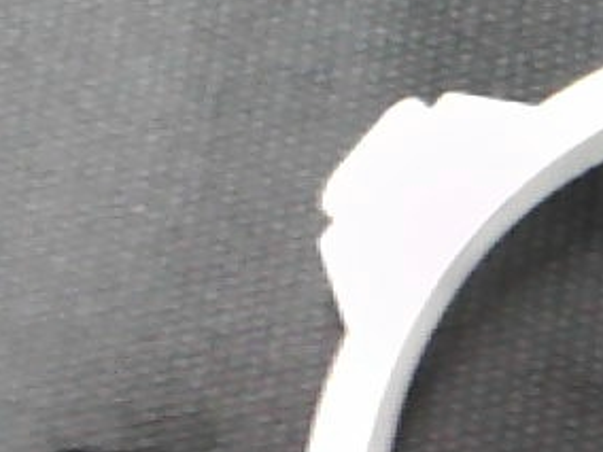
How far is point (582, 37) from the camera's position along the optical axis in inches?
5.56

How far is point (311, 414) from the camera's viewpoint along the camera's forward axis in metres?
0.141

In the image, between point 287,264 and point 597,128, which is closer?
point 597,128

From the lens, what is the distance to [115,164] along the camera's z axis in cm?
15.8

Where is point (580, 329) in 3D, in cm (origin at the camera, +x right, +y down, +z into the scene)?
(3.6, 1.3, 13.2)

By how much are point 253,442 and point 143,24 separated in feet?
0.209

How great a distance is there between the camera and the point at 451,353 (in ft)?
0.444

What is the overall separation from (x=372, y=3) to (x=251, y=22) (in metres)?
0.018

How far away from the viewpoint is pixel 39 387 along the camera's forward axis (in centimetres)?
15.6

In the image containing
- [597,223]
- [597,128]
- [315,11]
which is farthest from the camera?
[315,11]

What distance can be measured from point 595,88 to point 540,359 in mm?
44

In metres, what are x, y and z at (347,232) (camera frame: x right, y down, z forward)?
(0.005, 0.001, 0.109)

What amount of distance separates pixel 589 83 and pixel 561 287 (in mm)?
38

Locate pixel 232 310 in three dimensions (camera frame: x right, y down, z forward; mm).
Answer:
(-10, 12, 149)

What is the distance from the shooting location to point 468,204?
0.103 metres

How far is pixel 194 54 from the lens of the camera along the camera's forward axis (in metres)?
0.158

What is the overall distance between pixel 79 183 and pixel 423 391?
0.198 feet

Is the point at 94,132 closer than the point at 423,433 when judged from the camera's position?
No

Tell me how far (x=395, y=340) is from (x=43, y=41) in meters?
0.089

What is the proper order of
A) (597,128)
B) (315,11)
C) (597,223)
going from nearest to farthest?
1. (597,128)
2. (597,223)
3. (315,11)

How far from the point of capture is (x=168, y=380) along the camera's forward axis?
15.1 cm

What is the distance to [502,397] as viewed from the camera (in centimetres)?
13.3
